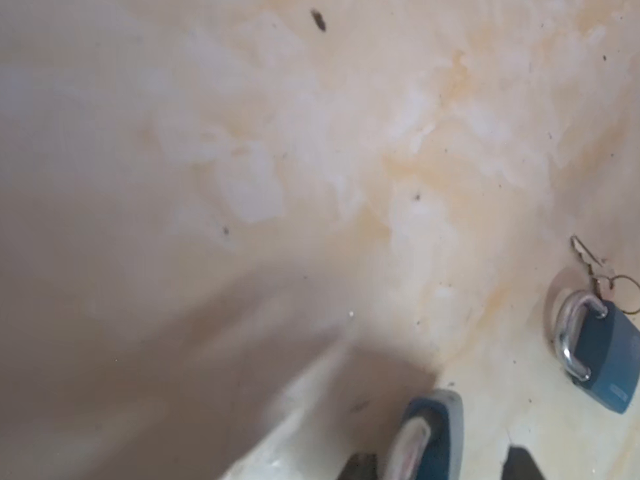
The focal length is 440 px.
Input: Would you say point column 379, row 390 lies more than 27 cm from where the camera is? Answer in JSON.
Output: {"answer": false}
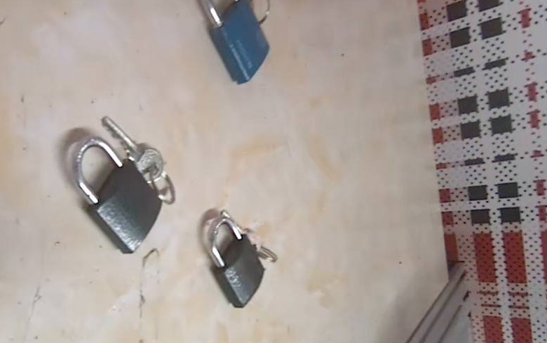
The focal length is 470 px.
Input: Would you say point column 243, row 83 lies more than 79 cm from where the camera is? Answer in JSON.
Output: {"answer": false}
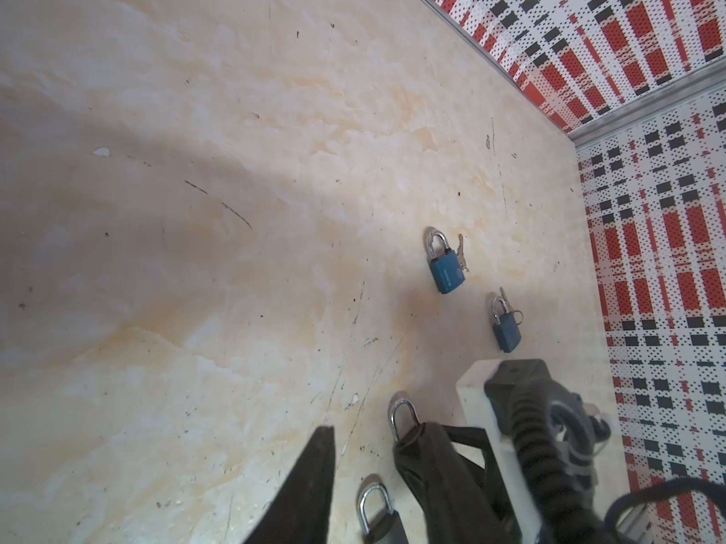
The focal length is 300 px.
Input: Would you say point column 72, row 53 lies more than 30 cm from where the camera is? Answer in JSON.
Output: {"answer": false}
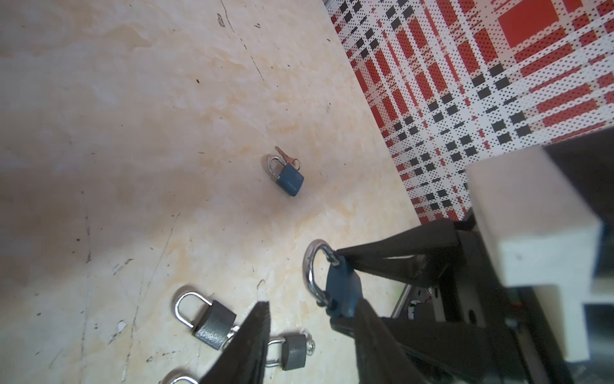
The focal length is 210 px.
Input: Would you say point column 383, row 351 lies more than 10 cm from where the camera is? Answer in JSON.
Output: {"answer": false}
